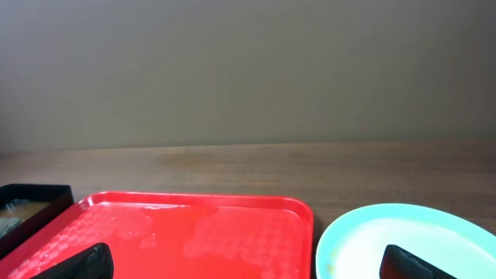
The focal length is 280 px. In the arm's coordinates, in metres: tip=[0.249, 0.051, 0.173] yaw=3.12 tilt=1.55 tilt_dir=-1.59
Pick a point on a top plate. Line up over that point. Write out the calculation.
Top plate: at (442, 237)
Where the gripper would land: below the image
Offset right in the image ≈ 0.196 m
Offset up in the image ≈ 0.172 m
Image right, in the arm's axes = (cos(yaw), sin(yaw)) = (cos(3.12), sin(3.12)) = (-1.000, 0.022)
Image up, in the arm's axes = (-sin(yaw), cos(yaw)) = (-0.022, -1.000)
Move = offset right × image right + offset up × image up = 0.196 × (-1.000, 0.022) + 0.172 × (-0.022, -1.000) = (-0.200, -0.168) m
Goal = tip + move = (0.249, 0.051) + (-0.200, -0.168) = (0.049, -0.117) m
Distance to move = √((-0.200)² + (-0.168)²) = 0.261 m
Lined up already (within 0.02 m)? 0.261 ≥ 0.02, so no
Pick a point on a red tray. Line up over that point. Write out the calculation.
Red tray: at (211, 250)
Where the gripper would land: below the image
Offset right in the image ≈ -0.071 m
Offset up in the image ≈ 0.196 m
Image right, in the arm's axes = (cos(yaw), sin(yaw)) = (cos(3.12), sin(3.12)) = (-1.000, 0.022)
Image up, in the arm's axes = (-sin(yaw), cos(yaw)) = (-0.022, -1.000)
Move = offset right × image right + offset up × image up = -0.071 × (-1.000, 0.022) + 0.196 × (-0.022, -1.000) = (0.067, -0.198) m
Goal = tip + move = (0.249, 0.051) + (0.067, -0.198) = (0.316, -0.147) m
Distance to move = √(0.067² + (-0.198)²) = 0.209 m
Lined up already (within 0.02 m)? 0.209 ≥ 0.02, so no
